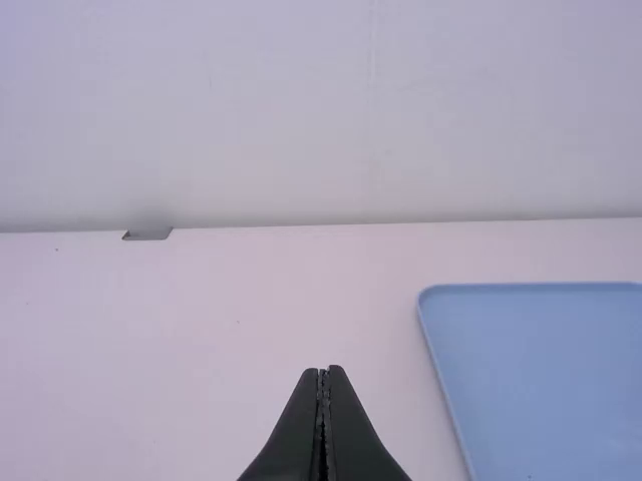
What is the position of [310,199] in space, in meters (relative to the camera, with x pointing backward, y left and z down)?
(-0.596, 0.018, -0.068)

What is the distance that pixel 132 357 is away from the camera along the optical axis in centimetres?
36.1

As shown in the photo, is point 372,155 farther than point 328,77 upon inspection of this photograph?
Yes

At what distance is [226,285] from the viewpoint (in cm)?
45.6

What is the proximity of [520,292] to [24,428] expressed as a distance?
480 millimetres

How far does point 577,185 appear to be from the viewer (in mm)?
589

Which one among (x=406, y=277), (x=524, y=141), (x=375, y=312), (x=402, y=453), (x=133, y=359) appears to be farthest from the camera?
(x=524, y=141)

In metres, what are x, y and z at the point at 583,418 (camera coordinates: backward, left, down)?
(-0.303, -0.203, 0.135)

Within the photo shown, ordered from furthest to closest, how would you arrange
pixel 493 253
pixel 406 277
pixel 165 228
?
pixel 165 228
pixel 493 253
pixel 406 277

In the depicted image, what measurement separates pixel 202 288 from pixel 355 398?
404mm

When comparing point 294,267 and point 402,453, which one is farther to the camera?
point 294,267

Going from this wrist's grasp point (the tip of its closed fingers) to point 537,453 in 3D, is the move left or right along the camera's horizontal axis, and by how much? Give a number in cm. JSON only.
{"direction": "right", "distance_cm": 15.3}

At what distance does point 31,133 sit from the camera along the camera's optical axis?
53.4cm

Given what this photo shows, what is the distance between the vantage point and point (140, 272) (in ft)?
1.572

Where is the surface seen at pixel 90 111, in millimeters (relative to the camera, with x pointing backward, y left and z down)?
(-524, 311, -180)

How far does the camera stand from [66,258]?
0.507 meters

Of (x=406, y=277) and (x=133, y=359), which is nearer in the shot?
(x=133, y=359)

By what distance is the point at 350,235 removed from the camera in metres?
0.553

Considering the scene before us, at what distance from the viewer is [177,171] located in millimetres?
568

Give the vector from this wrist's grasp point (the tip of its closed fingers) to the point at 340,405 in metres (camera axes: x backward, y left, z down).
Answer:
(0.023, -0.003, -0.005)

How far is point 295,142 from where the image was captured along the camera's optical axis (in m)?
0.554

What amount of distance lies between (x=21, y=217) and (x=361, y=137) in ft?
1.724

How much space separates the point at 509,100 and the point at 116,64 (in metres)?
0.517

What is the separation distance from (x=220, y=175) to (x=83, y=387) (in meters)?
0.332

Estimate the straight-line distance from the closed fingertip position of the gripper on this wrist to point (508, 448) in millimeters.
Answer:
257

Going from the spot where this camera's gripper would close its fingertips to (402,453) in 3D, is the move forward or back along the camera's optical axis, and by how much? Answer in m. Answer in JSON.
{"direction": "forward", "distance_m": 0.187}
